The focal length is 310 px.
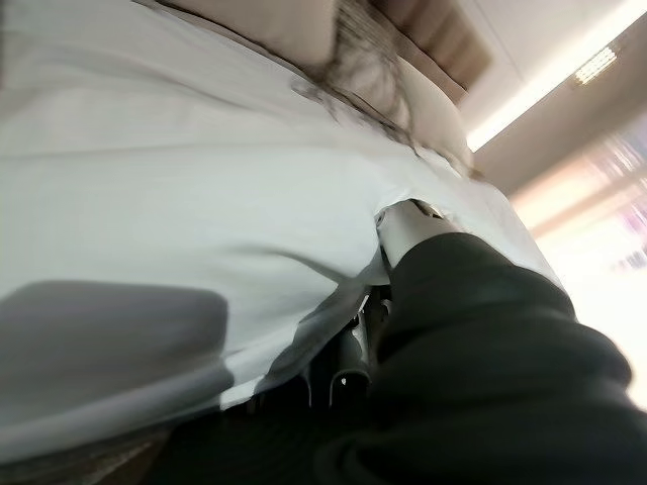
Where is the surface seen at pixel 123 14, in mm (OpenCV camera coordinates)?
(-292, -353, 467)

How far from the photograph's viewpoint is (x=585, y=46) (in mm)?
1881

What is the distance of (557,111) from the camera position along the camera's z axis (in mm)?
2133

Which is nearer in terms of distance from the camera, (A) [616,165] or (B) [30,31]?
(B) [30,31]

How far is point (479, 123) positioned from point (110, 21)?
246.7cm

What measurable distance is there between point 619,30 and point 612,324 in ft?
6.496

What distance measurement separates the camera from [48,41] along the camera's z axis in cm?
35.5

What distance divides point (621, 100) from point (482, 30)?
42.48 inches

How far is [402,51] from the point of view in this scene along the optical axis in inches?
50.05

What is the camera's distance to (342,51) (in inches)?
32.96

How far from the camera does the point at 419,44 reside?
1.284 meters

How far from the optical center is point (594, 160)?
2116 millimetres

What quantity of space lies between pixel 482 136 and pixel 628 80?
0.849 m

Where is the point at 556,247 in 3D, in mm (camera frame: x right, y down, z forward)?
(1892, -8, 2469)

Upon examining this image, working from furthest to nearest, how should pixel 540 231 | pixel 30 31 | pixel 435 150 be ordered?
pixel 540 231
pixel 435 150
pixel 30 31

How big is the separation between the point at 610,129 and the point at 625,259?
0.920m

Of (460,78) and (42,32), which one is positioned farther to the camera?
(460,78)

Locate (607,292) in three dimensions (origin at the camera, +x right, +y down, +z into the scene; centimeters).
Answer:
(216.0, 33.2, 232.5)

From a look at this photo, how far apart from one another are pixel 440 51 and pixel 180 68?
129.2 centimetres

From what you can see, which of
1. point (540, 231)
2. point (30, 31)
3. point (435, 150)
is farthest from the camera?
point (540, 231)

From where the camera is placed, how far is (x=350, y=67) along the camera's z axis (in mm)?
842

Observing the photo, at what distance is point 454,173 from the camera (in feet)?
4.345
